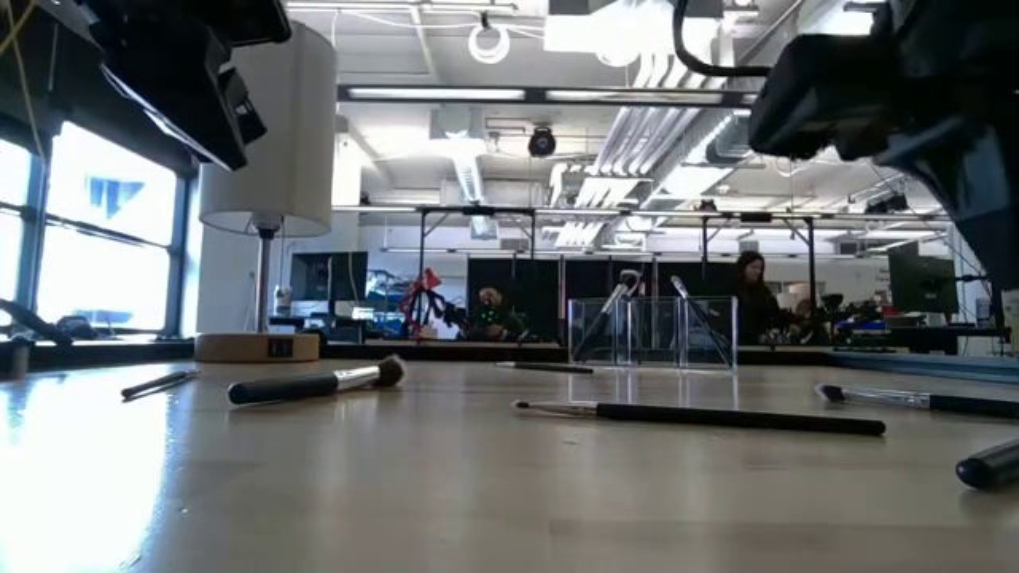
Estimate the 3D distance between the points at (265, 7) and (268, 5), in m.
0.002
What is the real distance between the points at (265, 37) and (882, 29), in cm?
37.0
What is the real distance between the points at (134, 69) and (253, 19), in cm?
8.5
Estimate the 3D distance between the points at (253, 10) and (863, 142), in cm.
38.2
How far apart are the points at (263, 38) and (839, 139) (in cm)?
37.3
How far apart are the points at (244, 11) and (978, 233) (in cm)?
41.9
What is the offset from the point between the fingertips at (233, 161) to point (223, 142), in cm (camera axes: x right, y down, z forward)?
-0.3, -1.0, -0.5
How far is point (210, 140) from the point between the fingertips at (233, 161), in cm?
1.6
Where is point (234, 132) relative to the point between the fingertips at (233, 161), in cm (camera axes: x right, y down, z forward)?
-0.4, -2.0, 0.9
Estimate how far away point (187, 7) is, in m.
0.312
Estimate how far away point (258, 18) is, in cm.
34.2
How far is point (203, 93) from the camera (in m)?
0.300
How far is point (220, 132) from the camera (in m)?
0.302
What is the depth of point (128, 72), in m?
0.291
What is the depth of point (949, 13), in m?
0.219
